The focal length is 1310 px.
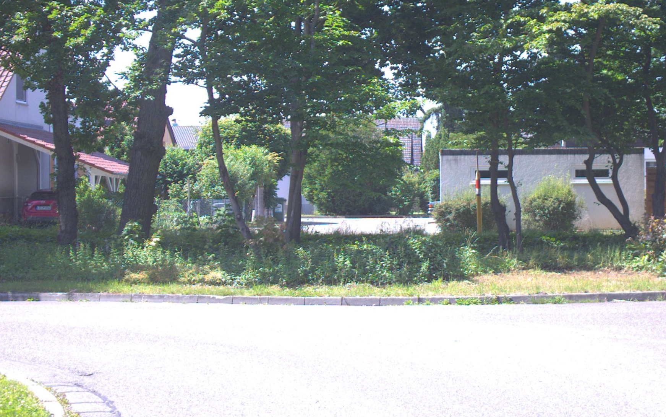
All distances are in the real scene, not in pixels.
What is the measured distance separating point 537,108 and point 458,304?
595cm

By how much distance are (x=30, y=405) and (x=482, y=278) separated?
37.7ft

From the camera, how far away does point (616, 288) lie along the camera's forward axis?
17.8 meters

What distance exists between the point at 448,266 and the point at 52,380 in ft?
31.3

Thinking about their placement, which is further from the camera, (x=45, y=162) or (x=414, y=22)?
(x=45, y=162)

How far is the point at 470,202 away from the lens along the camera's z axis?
36.6 m

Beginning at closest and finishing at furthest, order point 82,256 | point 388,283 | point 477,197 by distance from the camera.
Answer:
1. point 388,283
2. point 82,256
3. point 477,197

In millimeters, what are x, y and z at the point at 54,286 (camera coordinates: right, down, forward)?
(-4126, 1143, 19393)

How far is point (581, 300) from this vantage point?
17380 mm

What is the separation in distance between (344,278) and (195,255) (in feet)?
19.4

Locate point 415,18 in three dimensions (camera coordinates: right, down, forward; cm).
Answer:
(165, -378, 2612)

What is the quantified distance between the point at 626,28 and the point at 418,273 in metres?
6.99

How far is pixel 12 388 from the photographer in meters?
9.22

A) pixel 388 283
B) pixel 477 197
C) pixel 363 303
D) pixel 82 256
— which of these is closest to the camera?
pixel 363 303

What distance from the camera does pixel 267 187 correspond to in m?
52.2

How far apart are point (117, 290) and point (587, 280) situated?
6709 mm

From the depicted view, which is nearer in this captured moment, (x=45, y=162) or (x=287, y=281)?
(x=287, y=281)

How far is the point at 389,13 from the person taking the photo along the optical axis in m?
26.5

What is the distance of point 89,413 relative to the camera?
8.65m

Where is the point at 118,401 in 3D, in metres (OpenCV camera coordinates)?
(-1.49, 1.34, 9.13)

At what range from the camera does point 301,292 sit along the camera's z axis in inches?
704

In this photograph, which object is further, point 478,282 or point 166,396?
point 478,282

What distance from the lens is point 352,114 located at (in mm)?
20049
